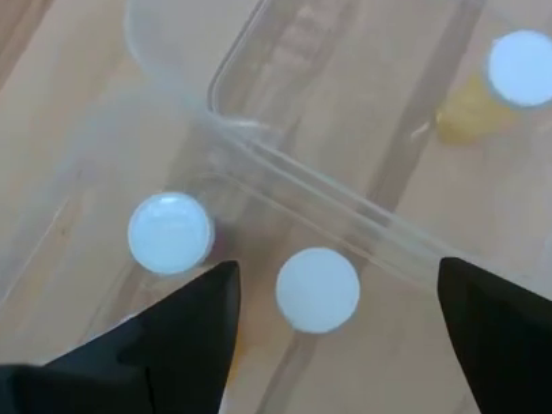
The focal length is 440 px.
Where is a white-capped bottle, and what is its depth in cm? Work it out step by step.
Pixel: (317, 290)
Edge pixels: (282, 313), (353, 266)
Apparent size = sqrt((353 - 282)^2 + (313 - 266)^2) = 85 px
Real size ≈ 2.7 cm
Distance from the camera = focal length * real size / apparent size = 440 * 2.7 / 85 = 14.0 cm
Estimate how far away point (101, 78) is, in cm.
21.3
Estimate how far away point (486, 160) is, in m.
0.214
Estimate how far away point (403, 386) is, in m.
0.203
